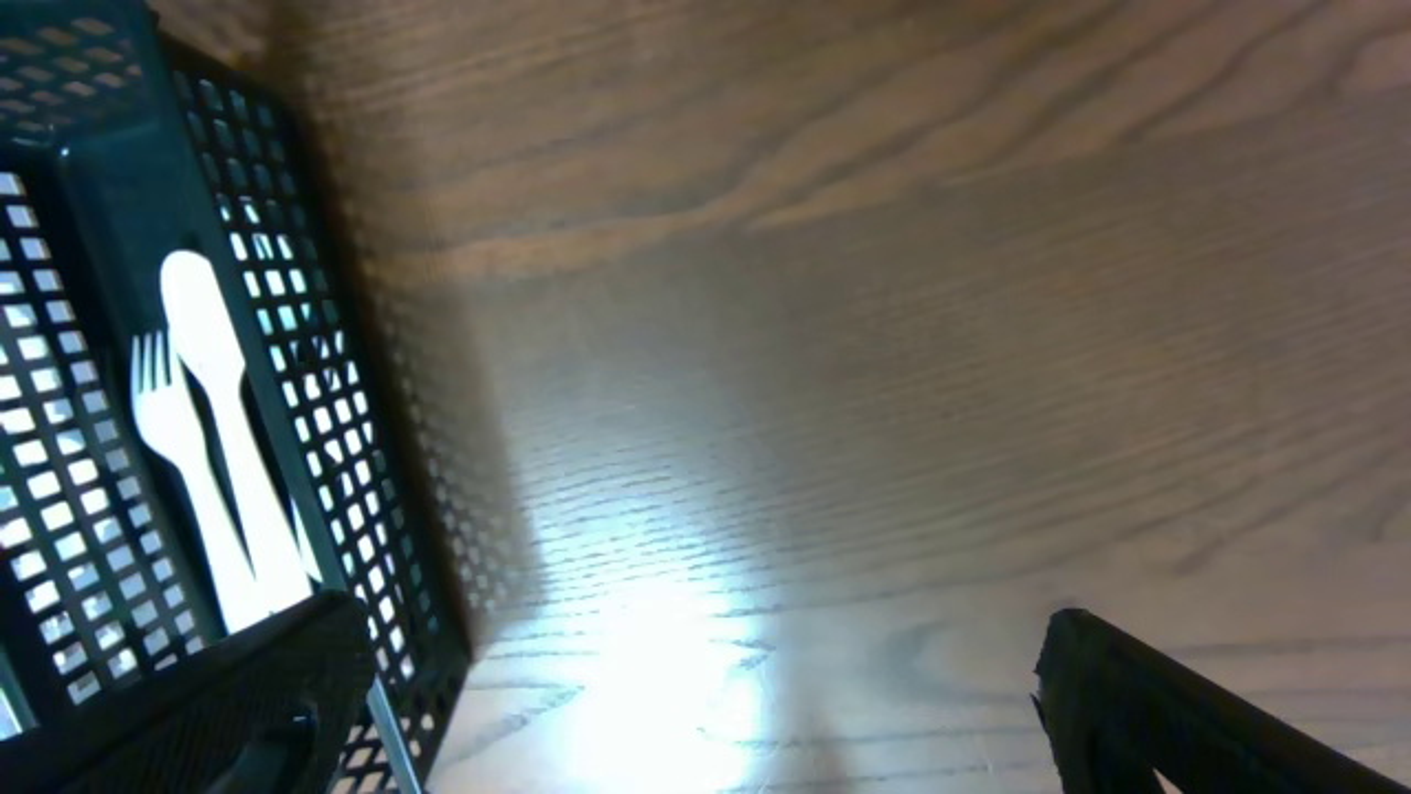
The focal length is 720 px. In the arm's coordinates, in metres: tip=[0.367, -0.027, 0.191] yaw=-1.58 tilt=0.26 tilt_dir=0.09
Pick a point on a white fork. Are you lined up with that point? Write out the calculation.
White fork: pixel (166, 415)
Going straight down, the gripper lands at: (715, 395)
Gap right in the picture ≈ -0.227 m
Gap up in the picture ≈ -0.009 m
Picture right, in the arm's axes = (cos(yaw), sin(yaw)) = (cos(-1.58), sin(-1.58)) = (-0.009, -1.000)
Picture up, in the arm's axes = (-sin(yaw), cos(yaw)) = (1.000, -0.009)
Move = gap right · picture right + gap up · picture up = -0.227 · (-0.009, -1.000) + (-0.009) · (1.000, -0.009) = (-0.007, 0.227) m
Goal = tip + move = (0.367, -0.027) + (-0.007, 0.227) = (0.360, 0.200) m
Distance to move = √((-0.007)² + 0.227²) = 0.227 m
Lined up (within 0.02 m)? 0.227 ≥ 0.02, so no
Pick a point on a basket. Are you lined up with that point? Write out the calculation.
Basket: pixel (331, 442)
Going straight down, the gripper lands at: (715, 395)
Gap right in the picture ≈ -0.134 m
Gap up in the picture ≈ -0.009 m
Picture right, in the arm's axes = (cos(yaw), sin(yaw)) = (cos(-1.58), sin(-1.58)) = (-0.009, -1.000)
Picture up, in the arm's axes = (-sin(yaw), cos(yaw)) = (1.000, -0.009)
Move = gap right · picture right + gap up · picture up = -0.134 · (-0.009, -1.000) + (-0.009) · (1.000, -0.009) = (-0.008, 0.134) m
Goal = tip + move = (0.367, -0.027) + (-0.008, 0.134) = (0.359, 0.107) m
Distance to move = √((-0.008)² + 0.134²) = 0.134 m
Lined up (within 0.02 m)? 0.134 ≥ 0.02, so no
